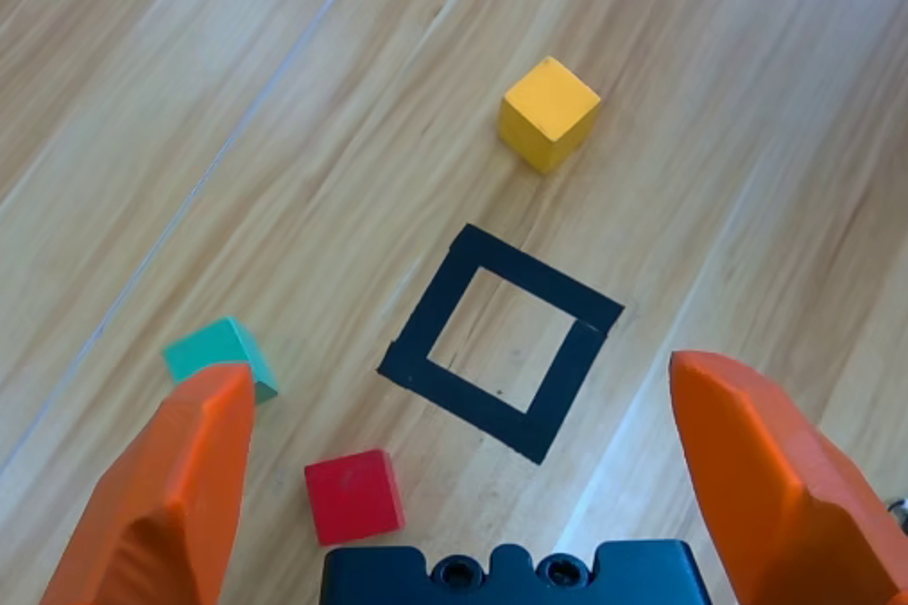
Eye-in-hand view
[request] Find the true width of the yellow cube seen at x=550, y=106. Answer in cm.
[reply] 4.9 cm.
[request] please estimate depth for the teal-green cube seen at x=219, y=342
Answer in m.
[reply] 0.360 m.
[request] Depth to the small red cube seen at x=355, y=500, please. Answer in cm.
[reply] 33.9 cm.
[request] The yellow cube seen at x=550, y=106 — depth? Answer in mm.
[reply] 384 mm.
